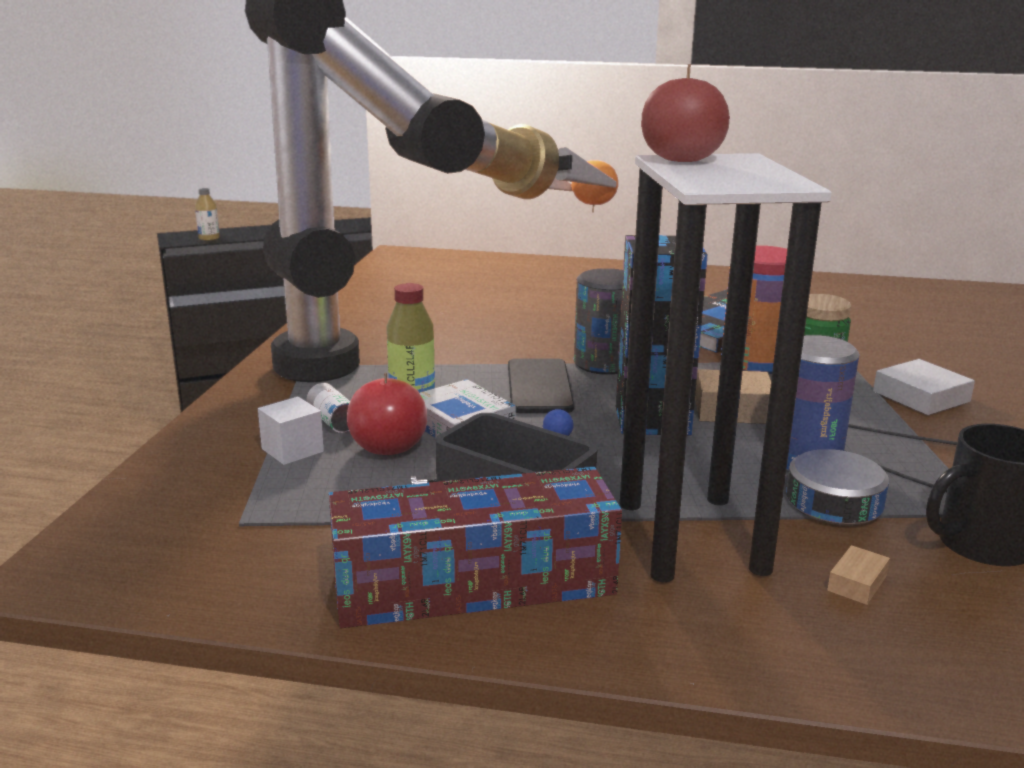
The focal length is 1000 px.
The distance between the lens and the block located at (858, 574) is 77.5 cm.
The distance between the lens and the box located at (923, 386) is 108.6 cm.
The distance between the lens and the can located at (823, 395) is 91.0 cm.
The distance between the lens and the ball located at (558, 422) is 99.7 cm.
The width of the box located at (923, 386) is 9.4 cm.
